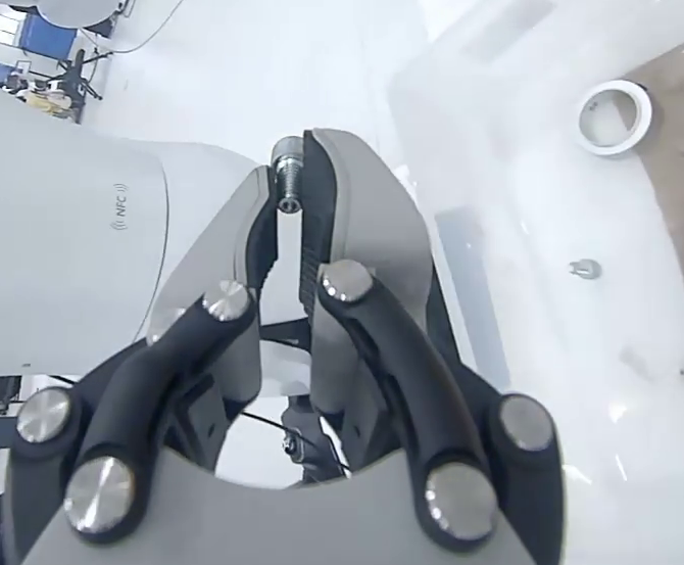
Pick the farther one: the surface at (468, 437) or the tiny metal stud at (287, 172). The tiny metal stud at (287, 172) is further away.
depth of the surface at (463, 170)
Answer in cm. Estimated at 41.1 cm.
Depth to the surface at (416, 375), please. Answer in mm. It's roughly 81 mm from the lens.
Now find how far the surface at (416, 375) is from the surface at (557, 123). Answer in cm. About 33.9 cm, straight-line.
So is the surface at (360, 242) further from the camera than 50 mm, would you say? Yes
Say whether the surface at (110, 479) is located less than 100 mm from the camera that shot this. Yes
